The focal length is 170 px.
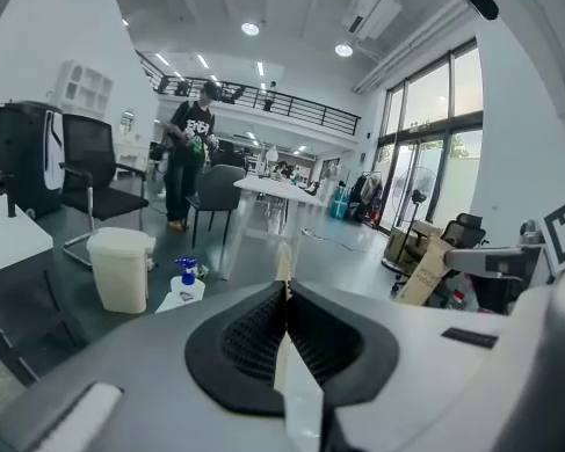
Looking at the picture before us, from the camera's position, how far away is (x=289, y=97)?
491.5cm

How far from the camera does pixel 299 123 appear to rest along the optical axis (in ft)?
16.153

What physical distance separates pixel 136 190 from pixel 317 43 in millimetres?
6231

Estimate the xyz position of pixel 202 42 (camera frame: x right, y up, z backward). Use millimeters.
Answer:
(-2785, 6141, -3649)

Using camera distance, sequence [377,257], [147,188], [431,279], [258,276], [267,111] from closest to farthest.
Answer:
[431,279] → [258,276] → [377,257] → [147,188] → [267,111]

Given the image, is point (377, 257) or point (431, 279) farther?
point (377, 257)

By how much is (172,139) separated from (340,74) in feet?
19.718

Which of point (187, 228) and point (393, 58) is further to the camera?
point (393, 58)

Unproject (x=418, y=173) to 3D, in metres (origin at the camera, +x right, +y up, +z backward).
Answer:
(2.916, 1.026, -3.086)

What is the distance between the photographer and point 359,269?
6.512ft

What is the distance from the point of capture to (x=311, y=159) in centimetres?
672.4

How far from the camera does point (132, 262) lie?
0.639 meters

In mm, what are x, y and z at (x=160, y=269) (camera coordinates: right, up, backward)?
(-855, -335, -1104)

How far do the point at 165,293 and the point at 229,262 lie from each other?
46.6cm

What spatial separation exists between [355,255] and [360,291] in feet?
2.922

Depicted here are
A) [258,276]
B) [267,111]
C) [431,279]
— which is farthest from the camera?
[267,111]

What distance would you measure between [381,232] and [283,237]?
12.257 ft

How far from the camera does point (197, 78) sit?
4629 mm

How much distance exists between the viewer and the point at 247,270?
4.825 feet

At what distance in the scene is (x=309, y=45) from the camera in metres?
3.646

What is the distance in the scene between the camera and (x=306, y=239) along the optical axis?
2557mm

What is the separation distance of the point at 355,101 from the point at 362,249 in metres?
5.342

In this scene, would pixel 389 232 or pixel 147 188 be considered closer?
pixel 147 188
